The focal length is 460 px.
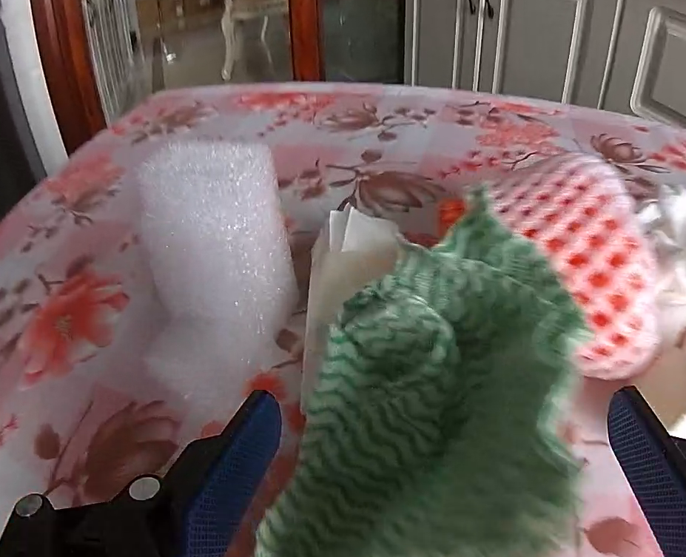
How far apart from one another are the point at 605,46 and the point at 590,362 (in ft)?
2.491

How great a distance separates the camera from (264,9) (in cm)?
219.3

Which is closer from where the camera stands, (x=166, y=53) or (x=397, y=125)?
(x=397, y=125)

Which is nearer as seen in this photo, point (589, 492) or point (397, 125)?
point (589, 492)

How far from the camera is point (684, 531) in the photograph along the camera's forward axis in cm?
5.6

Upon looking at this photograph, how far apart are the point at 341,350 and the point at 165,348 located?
0.358 ft

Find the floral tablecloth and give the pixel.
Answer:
[35, 379]

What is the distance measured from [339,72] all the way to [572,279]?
1.523 metres

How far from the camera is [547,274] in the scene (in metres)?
0.111

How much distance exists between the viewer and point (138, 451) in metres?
0.165

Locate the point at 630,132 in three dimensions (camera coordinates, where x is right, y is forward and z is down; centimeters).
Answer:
(24.8, 33.0, -13.2)

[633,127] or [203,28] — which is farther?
[203,28]

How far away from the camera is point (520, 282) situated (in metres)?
0.113

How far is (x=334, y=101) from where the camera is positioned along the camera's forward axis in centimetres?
40.0

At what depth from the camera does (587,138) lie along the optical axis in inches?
12.70

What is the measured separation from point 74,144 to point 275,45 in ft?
8.141

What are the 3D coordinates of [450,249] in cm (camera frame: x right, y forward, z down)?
(3.2, 13.4, -0.9)

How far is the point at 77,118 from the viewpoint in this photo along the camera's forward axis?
1092mm
